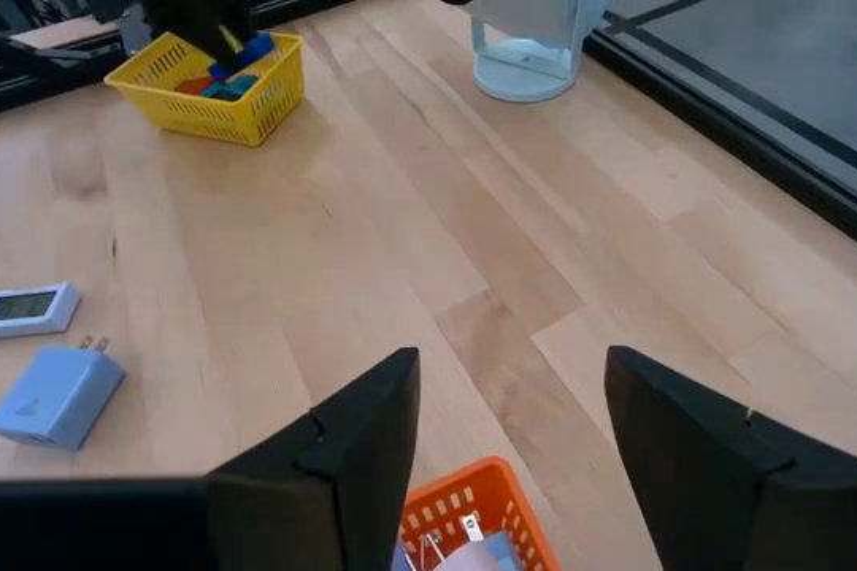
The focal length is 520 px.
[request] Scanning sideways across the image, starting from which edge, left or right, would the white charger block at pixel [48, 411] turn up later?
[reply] right
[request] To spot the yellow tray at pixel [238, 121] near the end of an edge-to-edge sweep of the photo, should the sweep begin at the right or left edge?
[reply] right
